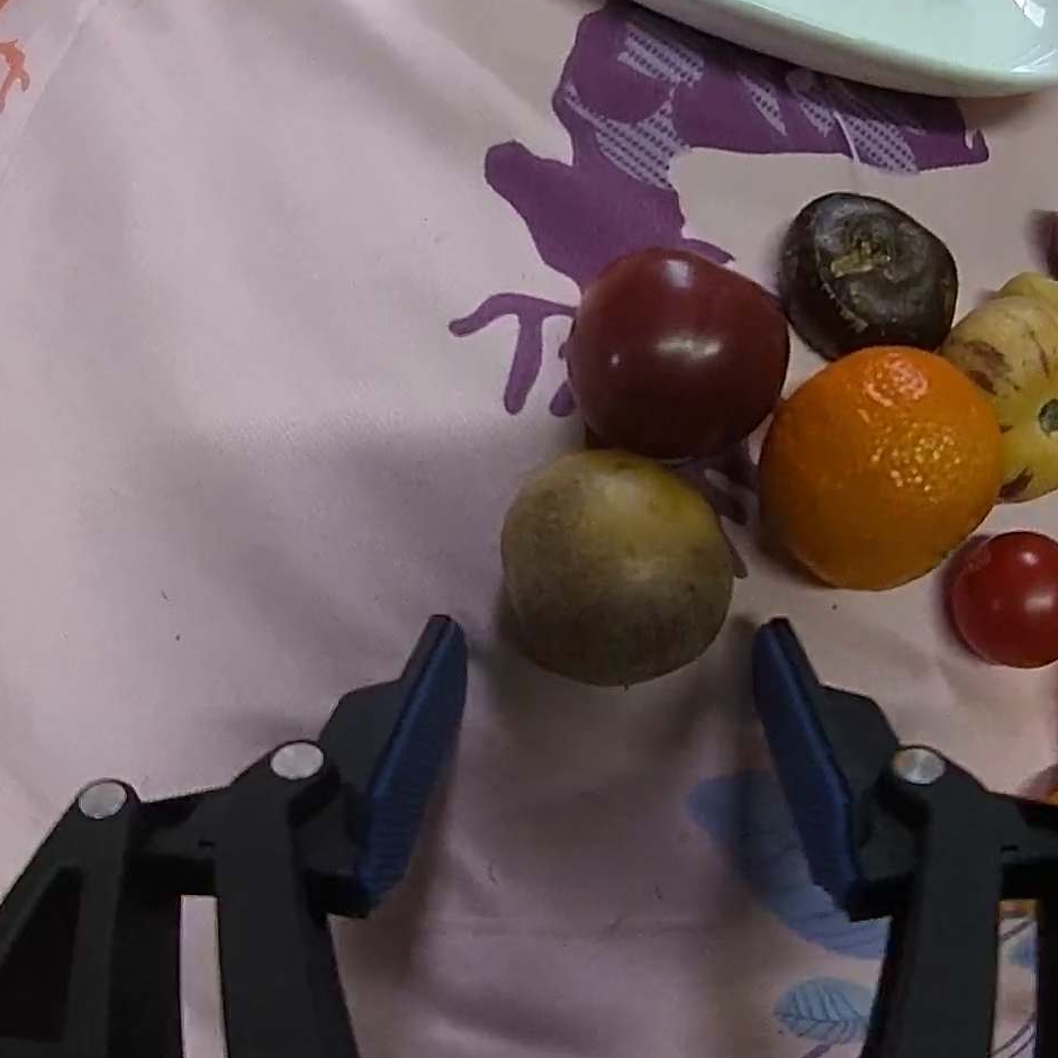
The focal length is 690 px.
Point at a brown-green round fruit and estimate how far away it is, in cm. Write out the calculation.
Pixel: (618, 569)
Opposite edges: (500, 546), (732, 595)
Size in pixels = √((732 − 500)² + (595 − 546)²) = 237 px
Actual size ≈ 4.0 cm
Depth = focal length × actual size ÷ size in pixels = 690 × 4.0 ÷ 237 = 11.6 cm
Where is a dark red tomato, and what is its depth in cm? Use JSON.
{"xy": [680, 347], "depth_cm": 11.3}
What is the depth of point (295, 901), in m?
0.05
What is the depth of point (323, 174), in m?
0.15
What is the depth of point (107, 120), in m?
0.14
